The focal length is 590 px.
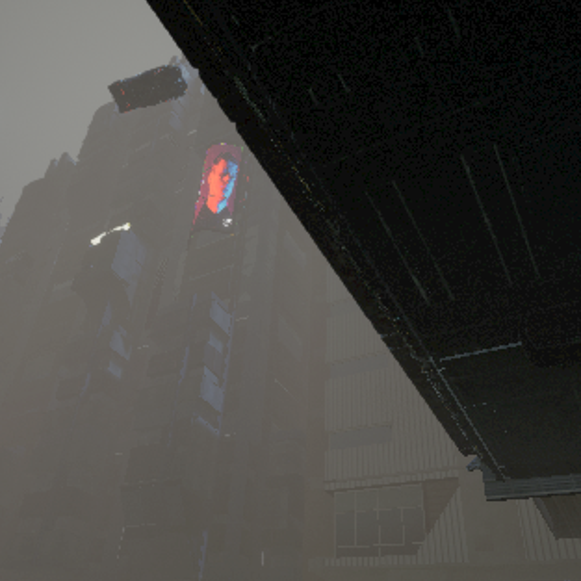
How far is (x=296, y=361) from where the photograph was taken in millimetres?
58339

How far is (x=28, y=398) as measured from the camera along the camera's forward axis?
6314cm

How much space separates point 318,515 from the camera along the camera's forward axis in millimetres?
43653

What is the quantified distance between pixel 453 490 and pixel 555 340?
31.4 m

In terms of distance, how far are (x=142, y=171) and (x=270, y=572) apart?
5149 centimetres

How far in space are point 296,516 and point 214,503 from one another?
6.38 metres

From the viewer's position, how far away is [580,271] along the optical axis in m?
9.31

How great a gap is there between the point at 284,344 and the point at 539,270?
165 ft

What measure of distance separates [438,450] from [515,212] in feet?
111

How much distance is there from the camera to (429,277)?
950cm

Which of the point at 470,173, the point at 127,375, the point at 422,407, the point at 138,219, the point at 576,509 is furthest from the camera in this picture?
the point at 138,219

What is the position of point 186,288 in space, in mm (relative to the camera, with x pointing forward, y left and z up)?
(61160, 11183, 23)

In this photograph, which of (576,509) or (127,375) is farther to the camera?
(127,375)

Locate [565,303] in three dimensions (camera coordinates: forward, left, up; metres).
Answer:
(9.79, -4.11, -0.25)

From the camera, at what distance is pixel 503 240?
8.85 metres

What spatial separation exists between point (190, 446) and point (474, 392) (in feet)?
118

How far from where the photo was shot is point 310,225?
9.79m

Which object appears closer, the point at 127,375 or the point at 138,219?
the point at 127,375

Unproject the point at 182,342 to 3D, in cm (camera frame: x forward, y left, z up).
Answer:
(5171, 982, -475)

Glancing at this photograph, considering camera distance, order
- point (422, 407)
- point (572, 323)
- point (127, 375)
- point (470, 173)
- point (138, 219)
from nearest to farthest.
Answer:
point (470, 173)
point (572, 323)
point (422, 407)
point (127, 375)
point (138, 219)

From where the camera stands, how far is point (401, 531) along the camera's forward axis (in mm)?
37936

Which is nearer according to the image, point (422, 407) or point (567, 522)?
point (567, 522)

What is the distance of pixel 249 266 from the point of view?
196 feet
